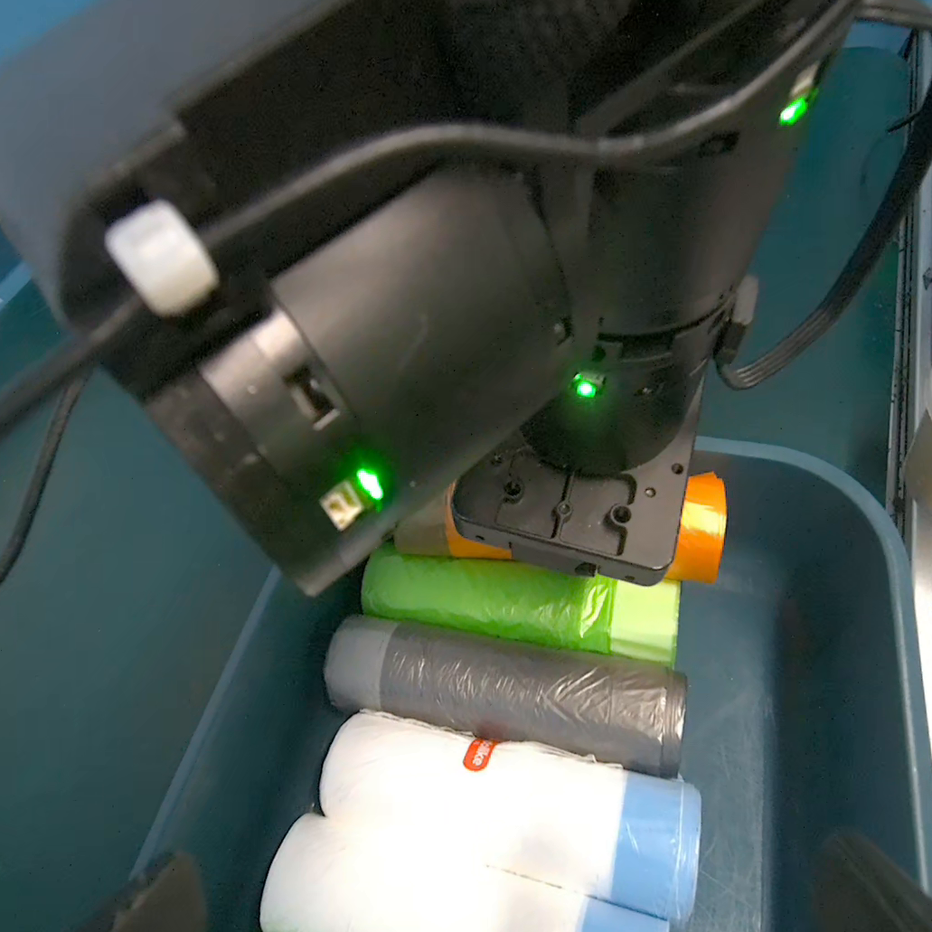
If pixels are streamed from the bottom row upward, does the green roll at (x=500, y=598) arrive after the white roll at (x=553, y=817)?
Yes
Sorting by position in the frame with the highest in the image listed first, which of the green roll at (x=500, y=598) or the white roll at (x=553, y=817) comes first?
The green roll
